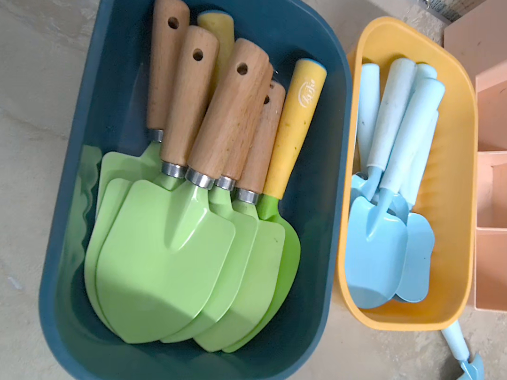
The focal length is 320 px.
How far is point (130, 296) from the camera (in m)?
0.200
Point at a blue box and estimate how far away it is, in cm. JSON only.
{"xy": [57, 244], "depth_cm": 14.7}
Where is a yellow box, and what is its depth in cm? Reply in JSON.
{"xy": [455, 147], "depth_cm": 32.9}
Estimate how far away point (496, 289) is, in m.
0.389
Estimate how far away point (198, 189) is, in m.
0.209
